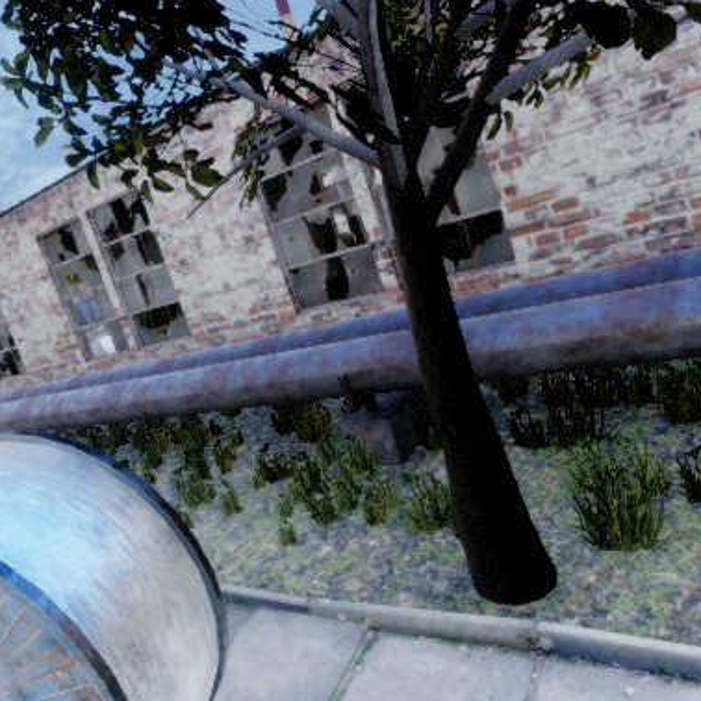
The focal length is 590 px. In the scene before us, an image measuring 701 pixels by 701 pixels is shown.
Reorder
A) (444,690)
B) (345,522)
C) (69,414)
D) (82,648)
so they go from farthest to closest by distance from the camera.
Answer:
(69,414) > (345,522) > (444,690) > (82,648)

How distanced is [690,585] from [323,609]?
85.2 inches

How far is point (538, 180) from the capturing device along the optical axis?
783 cm

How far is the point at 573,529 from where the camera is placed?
14.7 feet

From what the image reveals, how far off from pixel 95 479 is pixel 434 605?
7.93 feet

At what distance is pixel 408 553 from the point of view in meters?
4.71

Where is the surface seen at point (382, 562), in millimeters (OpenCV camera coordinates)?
(203, 1598, 4683)

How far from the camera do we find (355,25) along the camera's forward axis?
3317 mm

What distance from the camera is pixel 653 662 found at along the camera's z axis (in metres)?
3.23

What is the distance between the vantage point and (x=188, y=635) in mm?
2789

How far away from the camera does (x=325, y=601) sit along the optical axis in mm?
4170

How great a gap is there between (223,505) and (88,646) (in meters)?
3.91

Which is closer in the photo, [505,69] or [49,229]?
[505,69]

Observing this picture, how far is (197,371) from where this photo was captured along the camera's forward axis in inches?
285

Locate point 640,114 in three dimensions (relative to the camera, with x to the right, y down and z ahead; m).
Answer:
(3.20, -2.70, 7.14)

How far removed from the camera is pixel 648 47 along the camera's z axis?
10.1ft

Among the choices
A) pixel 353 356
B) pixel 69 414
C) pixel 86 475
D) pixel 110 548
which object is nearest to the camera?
pixel 110 548

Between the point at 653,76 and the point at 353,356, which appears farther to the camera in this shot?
the point at 653,76

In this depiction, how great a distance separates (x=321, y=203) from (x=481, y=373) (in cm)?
840

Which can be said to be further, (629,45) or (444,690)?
(629,45)

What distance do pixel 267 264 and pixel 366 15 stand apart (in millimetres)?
8284

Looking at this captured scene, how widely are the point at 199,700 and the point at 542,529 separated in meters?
2.71

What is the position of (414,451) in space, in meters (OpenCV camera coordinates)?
(0.61, 1.03, 6.39)
